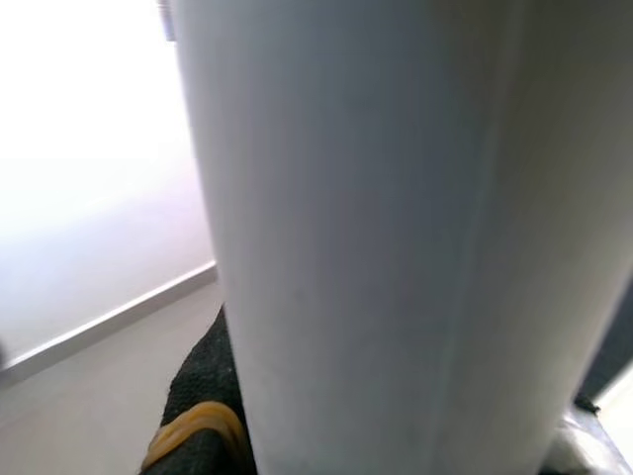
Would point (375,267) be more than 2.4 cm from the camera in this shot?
Yes.
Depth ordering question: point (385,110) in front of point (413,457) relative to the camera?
Yes.
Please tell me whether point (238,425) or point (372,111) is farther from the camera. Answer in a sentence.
Point (238,425) is further.
